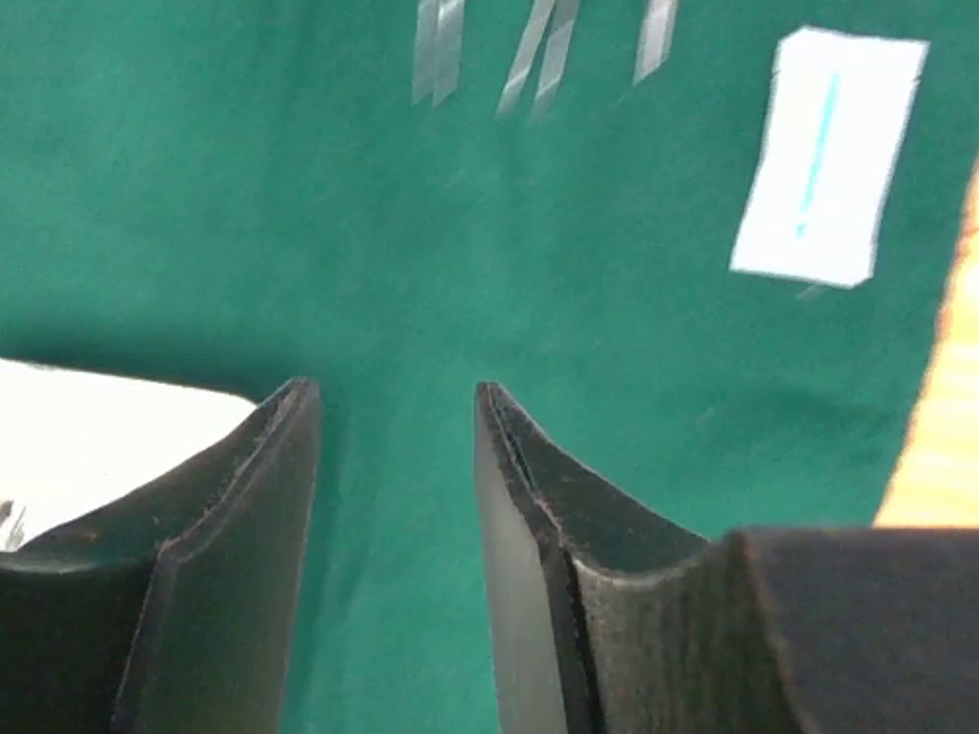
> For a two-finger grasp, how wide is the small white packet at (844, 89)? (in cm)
approx. 5.3cm
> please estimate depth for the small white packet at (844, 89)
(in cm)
approx. 30.2cm
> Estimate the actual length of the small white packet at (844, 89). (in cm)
approx. 9.8cm
